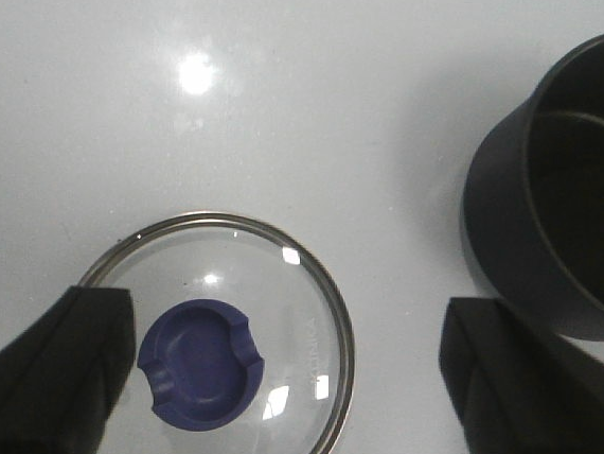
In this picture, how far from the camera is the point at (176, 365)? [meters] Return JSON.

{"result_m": 0.258}

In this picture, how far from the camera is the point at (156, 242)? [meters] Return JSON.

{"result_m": 0.319}

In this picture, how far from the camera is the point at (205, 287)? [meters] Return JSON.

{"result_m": 0.317}

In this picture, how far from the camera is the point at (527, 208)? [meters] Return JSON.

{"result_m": 0.255}

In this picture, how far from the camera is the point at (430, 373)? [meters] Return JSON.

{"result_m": 0.323}

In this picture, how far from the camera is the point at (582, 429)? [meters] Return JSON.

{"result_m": 0.075}

